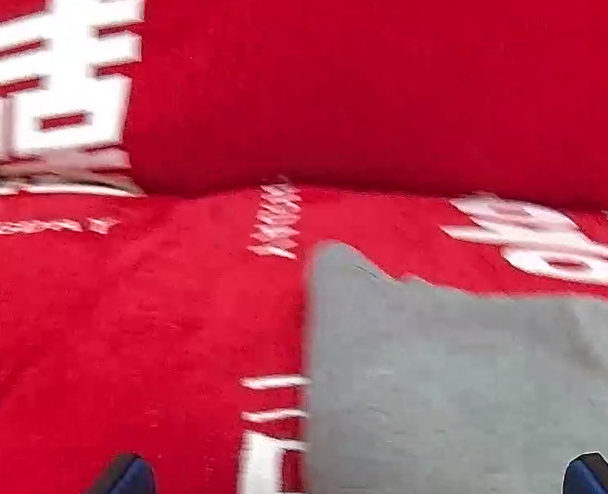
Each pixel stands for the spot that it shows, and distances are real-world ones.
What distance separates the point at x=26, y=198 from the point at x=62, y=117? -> Around 0.109 metres.
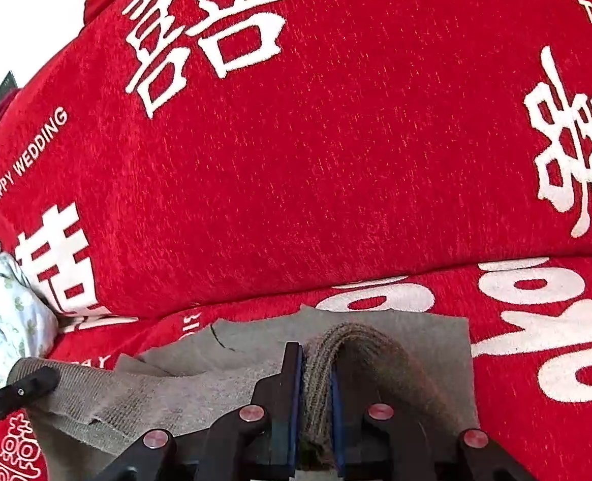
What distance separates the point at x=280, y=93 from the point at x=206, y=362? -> Around 0.307 metres.
